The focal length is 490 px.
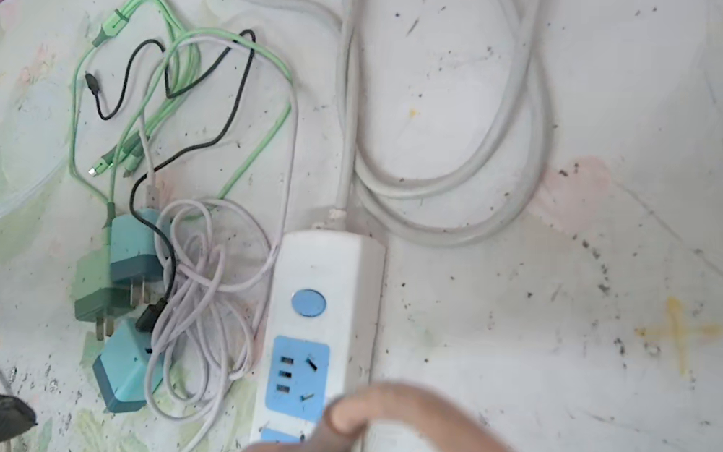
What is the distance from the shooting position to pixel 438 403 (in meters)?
0.069

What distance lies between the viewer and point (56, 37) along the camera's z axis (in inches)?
19.89

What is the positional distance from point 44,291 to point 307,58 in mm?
309

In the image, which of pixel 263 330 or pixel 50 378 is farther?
pixel 50 378

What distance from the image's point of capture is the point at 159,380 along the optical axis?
311 mm

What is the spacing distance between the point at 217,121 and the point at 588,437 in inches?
11.18

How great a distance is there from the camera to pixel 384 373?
0.246 m

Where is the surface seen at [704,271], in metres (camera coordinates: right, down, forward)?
(0.126, 0.016, 0.200)

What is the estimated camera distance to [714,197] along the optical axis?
0.670 feet

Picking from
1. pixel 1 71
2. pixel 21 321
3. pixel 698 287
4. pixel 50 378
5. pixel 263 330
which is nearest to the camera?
pixel 698 287

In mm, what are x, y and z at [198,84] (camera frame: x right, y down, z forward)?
(-130, -103, 367)

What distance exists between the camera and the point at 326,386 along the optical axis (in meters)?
0.227

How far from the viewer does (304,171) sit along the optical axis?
11.75 inches

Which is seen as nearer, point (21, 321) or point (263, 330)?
point (263, 330)

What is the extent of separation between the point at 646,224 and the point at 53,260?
0.440m

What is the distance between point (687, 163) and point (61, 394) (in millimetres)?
426

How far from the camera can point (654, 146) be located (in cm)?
21.7

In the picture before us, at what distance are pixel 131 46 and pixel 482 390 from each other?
40.2 centimetres

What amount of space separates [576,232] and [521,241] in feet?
0.072

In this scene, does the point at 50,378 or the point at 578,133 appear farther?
the point at 50,378

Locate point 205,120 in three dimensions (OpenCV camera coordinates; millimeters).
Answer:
(-119, -74, 353)

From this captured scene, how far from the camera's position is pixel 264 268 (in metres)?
0.269

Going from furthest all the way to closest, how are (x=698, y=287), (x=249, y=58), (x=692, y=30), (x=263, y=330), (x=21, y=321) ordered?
(x=21, y=321)
(x=249, y=58)
(x=263, y=330)
(x=692, y=30)
(x=698, y=287)
